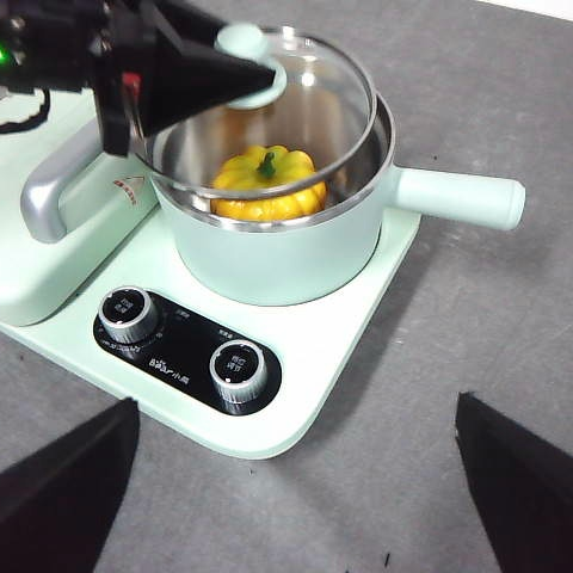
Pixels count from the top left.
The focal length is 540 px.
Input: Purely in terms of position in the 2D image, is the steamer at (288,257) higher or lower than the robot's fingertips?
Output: Higher
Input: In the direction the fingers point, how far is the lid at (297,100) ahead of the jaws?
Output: Approximately 29.1 centimetres
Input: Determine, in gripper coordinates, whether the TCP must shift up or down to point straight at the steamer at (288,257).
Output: Down
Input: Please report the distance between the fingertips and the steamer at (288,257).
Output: Approximately 20.2 centimetres
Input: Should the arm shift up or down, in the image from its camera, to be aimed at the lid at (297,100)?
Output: Up
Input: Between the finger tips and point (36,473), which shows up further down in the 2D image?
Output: Point (36,473)
